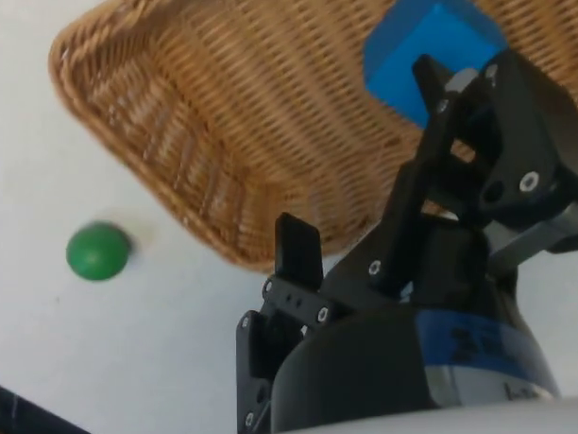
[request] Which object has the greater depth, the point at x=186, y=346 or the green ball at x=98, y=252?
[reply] The point at x=186, y=346
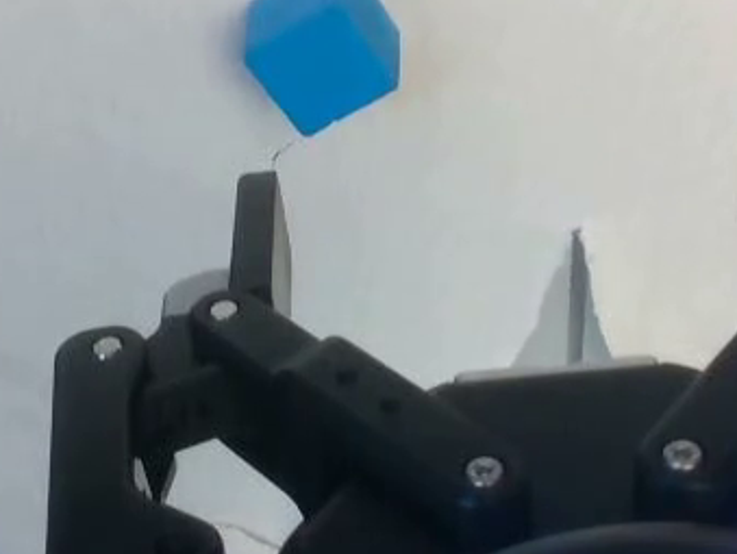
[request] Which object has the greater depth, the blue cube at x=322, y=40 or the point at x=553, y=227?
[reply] The point at x=553, y=227
